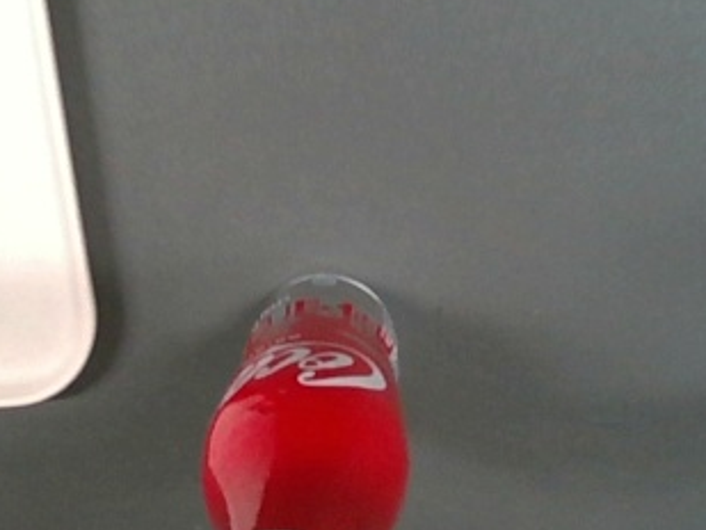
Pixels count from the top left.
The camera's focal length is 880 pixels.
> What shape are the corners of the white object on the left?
The corner that can be seen is rounded.
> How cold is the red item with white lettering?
Can't tell from the photo.
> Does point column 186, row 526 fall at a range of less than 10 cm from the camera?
No.
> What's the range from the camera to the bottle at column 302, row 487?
17.6 cm.
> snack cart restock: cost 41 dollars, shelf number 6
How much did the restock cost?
The restock cost 41 dollars.
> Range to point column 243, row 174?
30.3 cm.
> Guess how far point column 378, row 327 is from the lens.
28.0 cm.
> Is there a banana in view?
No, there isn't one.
